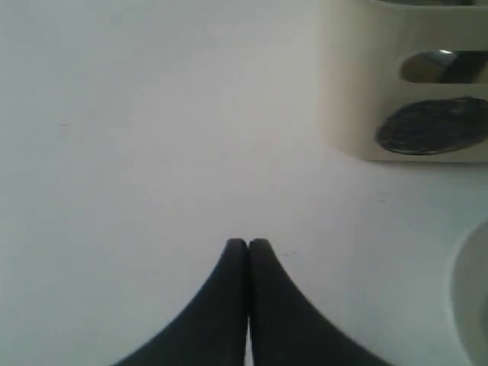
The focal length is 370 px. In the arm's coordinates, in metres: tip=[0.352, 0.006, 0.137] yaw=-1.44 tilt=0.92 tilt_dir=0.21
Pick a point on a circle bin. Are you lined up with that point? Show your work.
Circle bin: at (404, 85)
Spot straight below the gripper: (265, 330)
Offset right in the picture ≈ 0.080 m
Offset up in the picture ≈ 0.105 m
Picture right, in the arm's axes = (cos(yaw), sin(yaw)) = (cos(-1.44), sin(-1.44)) = (0.130, -0.991)
Picture up, in the arm's axes = (-sin(yaw), cos(yaw)) = (0.991, 0.130)
Move = offset right × picture right + offset up × picture up = 0.080 × (0.130, -0.991) + 0.105 × (0.991, 0.130) = (0.114, -0.066) m
Target = tip + move = (0.352, 0.006) + (0.114, -0.066) = (0.466, -0.060) m
Length of the move = √(0.114² + (-0.066)²) = 0.132 m
Lined up (within 0.02 m)? 0.132 ≥ 0.02, so no
